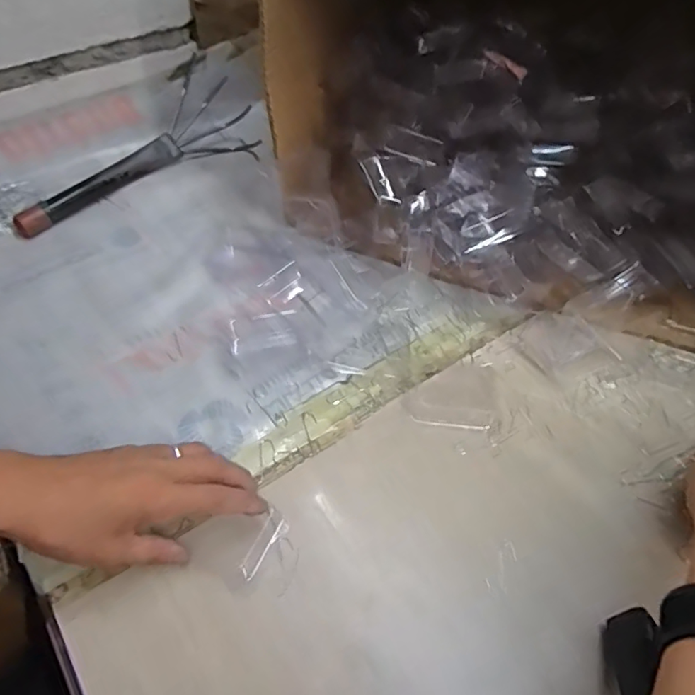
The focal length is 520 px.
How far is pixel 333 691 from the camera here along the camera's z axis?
0.343 meters

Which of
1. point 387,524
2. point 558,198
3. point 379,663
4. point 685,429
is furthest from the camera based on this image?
point 558,198

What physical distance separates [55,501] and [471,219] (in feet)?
1.424

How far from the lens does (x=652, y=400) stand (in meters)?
0.489

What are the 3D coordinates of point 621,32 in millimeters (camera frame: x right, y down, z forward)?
(287, -329, 546)

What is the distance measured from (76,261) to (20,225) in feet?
0.280

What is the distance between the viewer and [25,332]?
19.81 inches

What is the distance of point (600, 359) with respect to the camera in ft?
1.681

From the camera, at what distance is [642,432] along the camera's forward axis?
0.466 metres

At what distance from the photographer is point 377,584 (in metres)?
0.383

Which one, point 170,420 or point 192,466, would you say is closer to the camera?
point 192,466

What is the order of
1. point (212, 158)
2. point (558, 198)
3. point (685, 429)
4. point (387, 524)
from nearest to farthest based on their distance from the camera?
point (387, 524) < point (685, 429) < point (558, 198) < point (212, 158)

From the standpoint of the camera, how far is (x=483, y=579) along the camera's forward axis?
380 mm

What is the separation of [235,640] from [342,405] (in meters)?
0.197

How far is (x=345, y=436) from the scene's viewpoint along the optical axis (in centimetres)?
44.7

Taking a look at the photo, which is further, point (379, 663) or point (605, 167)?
point (605, 167)

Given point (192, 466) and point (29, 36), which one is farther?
point (29, 36)

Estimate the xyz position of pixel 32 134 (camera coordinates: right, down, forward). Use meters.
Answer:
(-0.367, -0.248, 0.609)

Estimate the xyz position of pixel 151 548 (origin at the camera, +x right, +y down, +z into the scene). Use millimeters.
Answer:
(-129, 133, 344)

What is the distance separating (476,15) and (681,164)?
268 mm

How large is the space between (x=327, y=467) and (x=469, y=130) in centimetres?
32.8

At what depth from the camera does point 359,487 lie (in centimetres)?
42.4

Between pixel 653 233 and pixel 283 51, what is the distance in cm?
39.1
